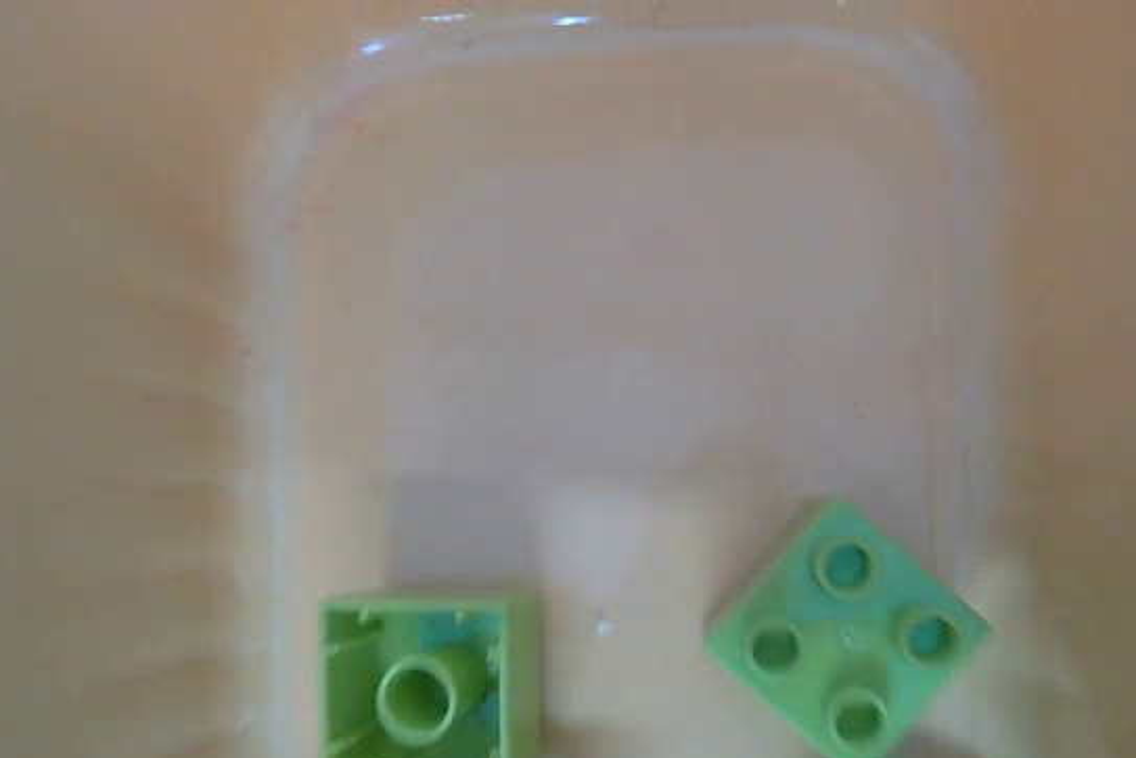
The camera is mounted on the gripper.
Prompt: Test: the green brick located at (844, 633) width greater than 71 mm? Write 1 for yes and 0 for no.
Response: 0

